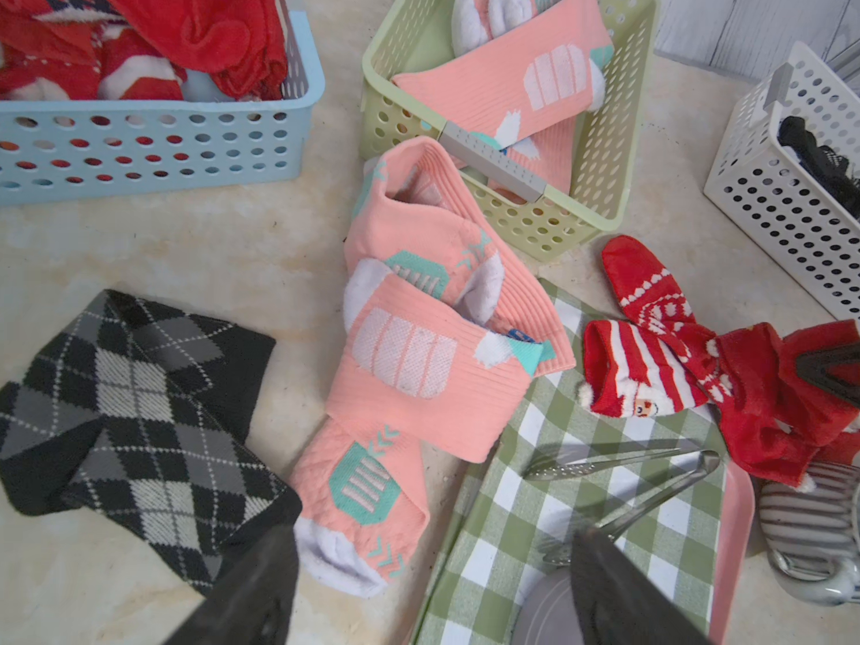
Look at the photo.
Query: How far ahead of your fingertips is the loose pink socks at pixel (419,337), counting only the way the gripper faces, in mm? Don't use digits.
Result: one hundred thirty-four millimetres
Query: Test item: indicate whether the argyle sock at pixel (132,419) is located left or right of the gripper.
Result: left
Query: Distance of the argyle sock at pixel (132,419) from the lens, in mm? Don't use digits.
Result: two hundred sixteen millimetres
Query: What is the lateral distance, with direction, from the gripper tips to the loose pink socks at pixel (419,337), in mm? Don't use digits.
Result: two millimetres left
